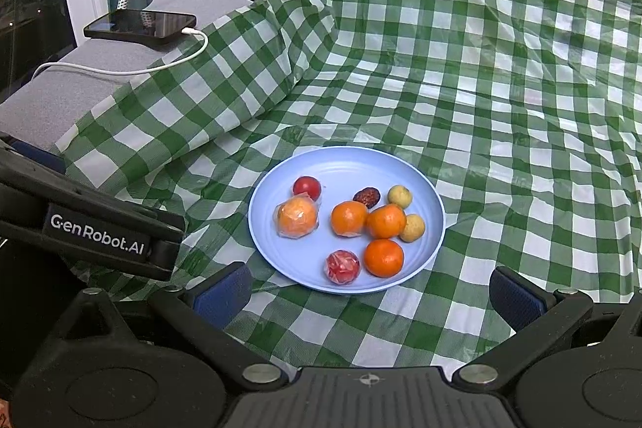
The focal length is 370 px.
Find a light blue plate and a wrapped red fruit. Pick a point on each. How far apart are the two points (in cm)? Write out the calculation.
Light blue plate: at (280, 259), depth ≈ 33.9 cm
Wrapped red fruit: at (343, 267), depth ≈ 31.5 cm
Difference in the image plane ≈ 6.2 cm
Depth difference = 33.9 - 31.5 = 2.4 cm
Distance = √(difference in the image plane² + depth difference²) = √(6.2² + 2.4²) = 6.6 cm
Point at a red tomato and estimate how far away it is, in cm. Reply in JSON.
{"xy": [307, 187], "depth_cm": 38.7}
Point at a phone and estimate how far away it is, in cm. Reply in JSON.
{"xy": [141, 29], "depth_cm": 36.1}
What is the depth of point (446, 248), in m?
0.370
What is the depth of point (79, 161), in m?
0.247
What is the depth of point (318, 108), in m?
0.542
